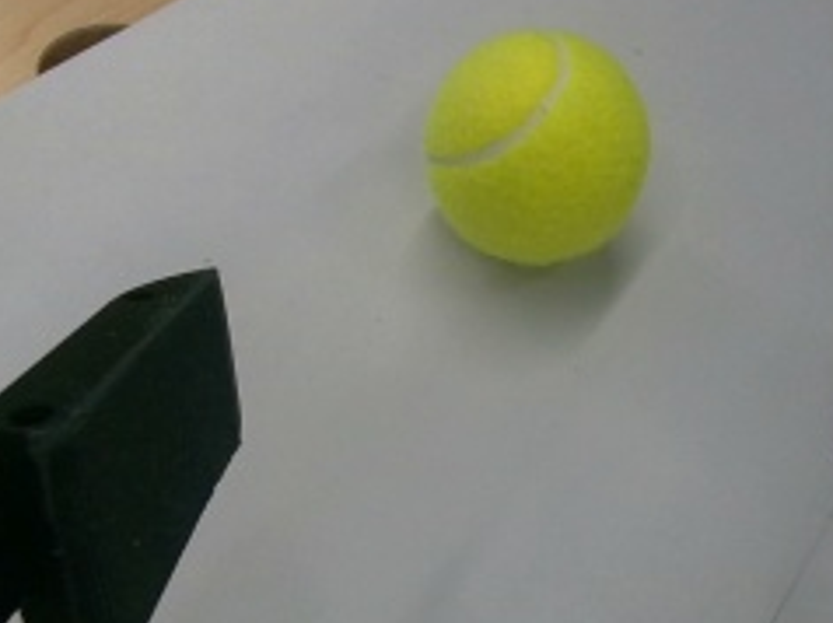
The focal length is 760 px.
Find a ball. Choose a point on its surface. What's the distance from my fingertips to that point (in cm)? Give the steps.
Where the fingertips would meet: pixel (526, 345), depth ~ 10.8 cm
Ball: pixel (540, 148), depth ~ 19.7 cm
Forward = object depth - fingertip depth = 19.7 - 10.8 = 8.9 cm
Right of the fingertips ~ 0.8 cm
Down from the fingertips ~ -5.5 cm
Distance = sqrt(forward**2 + right**2 + down**2) = sqrt(8.9**2 + 0.8**2 + (-5.5)**2) = 10.5 cm
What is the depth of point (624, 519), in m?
0.207
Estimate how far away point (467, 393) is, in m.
0.222
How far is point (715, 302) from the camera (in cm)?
24.9
